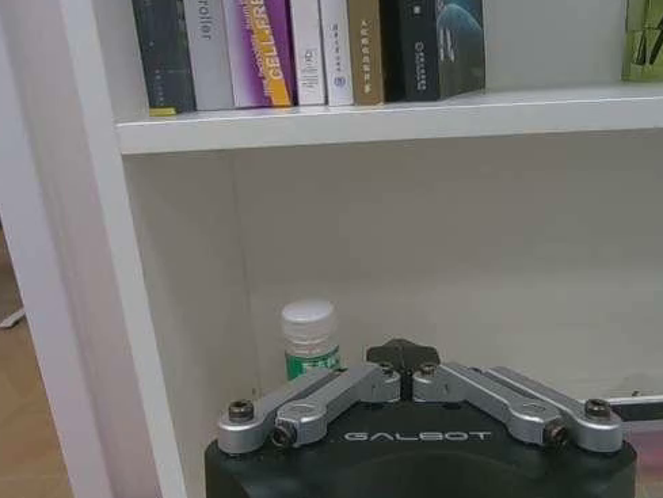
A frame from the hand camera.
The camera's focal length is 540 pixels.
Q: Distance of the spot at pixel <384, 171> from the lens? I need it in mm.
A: 558
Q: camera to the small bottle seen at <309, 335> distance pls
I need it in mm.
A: 383
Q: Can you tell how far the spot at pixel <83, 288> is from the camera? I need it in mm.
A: 633
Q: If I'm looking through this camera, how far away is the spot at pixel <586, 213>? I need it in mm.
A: 554
